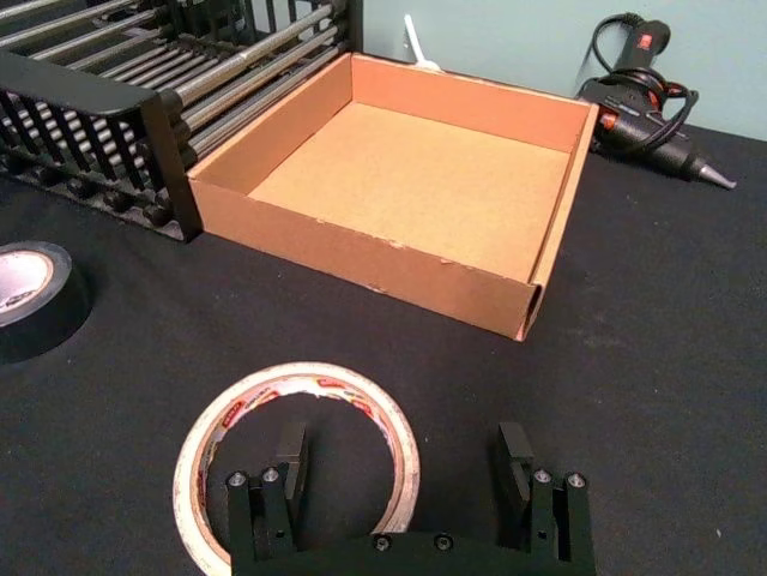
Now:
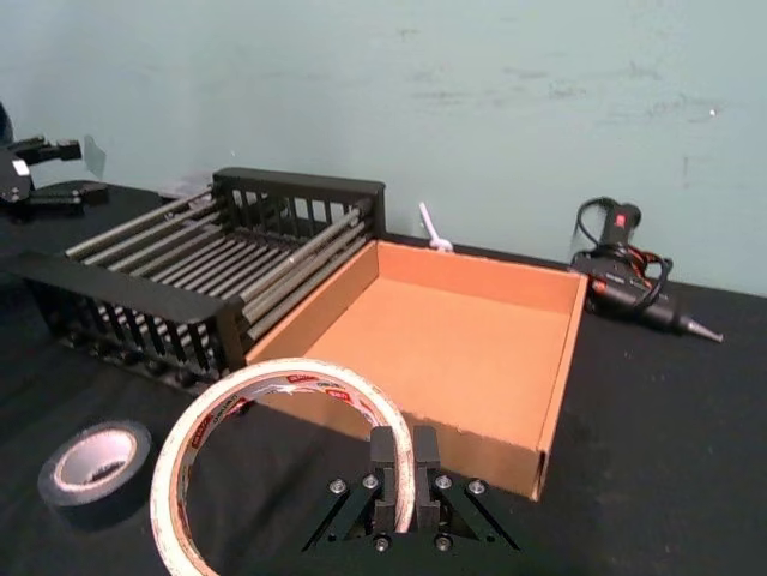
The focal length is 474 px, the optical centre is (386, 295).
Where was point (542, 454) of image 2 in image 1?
[537, 289]
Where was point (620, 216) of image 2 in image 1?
[645, 36]
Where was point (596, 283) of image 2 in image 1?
[606, 116]
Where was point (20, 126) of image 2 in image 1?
out of view
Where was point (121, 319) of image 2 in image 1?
[36, 133]
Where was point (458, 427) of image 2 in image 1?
[441, 258]
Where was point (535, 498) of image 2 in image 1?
[520, 339]
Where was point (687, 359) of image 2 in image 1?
[695, 206]
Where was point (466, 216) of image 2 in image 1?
[460, 35]
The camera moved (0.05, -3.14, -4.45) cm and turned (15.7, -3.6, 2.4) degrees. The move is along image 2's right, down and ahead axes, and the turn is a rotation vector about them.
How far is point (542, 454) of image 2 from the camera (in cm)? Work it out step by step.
Match in image 1: (537, 289)
Lens distortion: small
Corrected for the turn = (537, 289) rotated by (-15.7, 3.6, -2.4) degrees = (579, 416)
Shift in y = 416 - 454 = -38 px
Pixels from centre = 416 - 295 = 121 px
Depth = (focal length × move down - pixels from centre × move ahead) / shift = (474 × (-3.14) - 121 × (-4.45)) / (-38) = (-1488.36 - (-538.45)) / (-38) = -949.91 / (-38) = 25.0 cm
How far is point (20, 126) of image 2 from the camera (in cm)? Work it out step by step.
Match in image 1: out of view, so can't triangulate
Depth ≈ 89.0 cm
